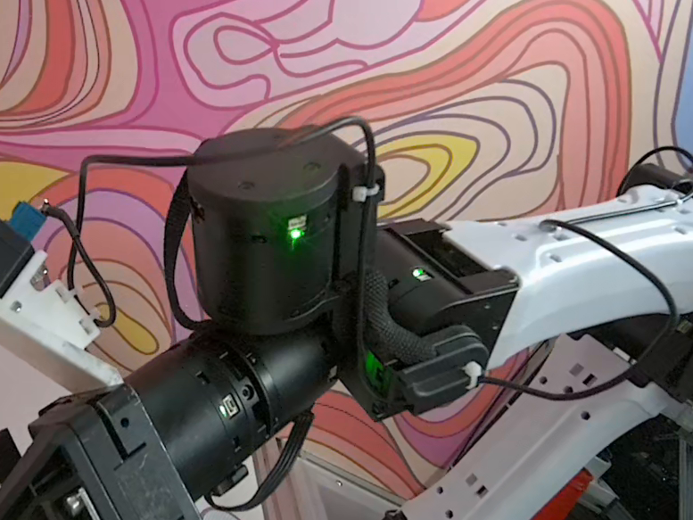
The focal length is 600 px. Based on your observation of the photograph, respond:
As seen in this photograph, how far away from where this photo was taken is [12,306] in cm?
19.7

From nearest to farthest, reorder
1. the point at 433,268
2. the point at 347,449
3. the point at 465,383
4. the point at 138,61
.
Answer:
the point at 465,383, the point at 433,268, the point at 138,61, the point at 347,449

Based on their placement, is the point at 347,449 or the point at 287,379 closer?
the point at 287,379

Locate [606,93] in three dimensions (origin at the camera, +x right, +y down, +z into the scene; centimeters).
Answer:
(26.2, -16.7, 76.6)

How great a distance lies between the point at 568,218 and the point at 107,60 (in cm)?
45.1

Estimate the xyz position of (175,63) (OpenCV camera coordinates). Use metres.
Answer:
(-0.181, -0.196, 0.617)

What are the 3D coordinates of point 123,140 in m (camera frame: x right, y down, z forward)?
(-0.245, -0.126, 0.628)

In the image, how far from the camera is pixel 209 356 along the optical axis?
9.63 inches

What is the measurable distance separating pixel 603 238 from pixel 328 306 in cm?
18.9

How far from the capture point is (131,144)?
0.632 metres

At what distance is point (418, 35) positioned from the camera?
0.681 metres

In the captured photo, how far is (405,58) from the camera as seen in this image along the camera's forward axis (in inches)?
27.04

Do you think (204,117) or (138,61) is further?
(204,117)

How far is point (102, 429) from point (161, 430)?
0.153 feet

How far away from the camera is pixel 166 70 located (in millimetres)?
616

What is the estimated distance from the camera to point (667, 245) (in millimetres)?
399

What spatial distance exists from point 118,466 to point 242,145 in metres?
0.130

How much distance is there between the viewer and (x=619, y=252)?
0.379 metres

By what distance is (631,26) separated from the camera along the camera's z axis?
0.746m

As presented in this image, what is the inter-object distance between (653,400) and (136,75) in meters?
0.513

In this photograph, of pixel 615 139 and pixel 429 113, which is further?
pixel 615 139

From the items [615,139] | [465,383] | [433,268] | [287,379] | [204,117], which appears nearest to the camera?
[287,379]

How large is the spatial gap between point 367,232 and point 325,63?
0.450 m
